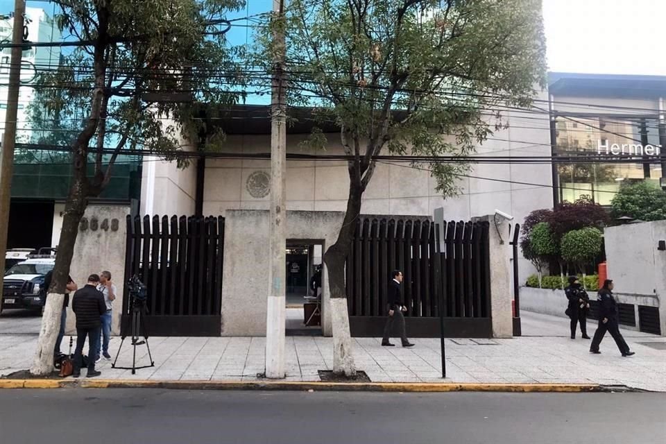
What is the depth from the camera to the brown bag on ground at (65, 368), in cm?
785.5
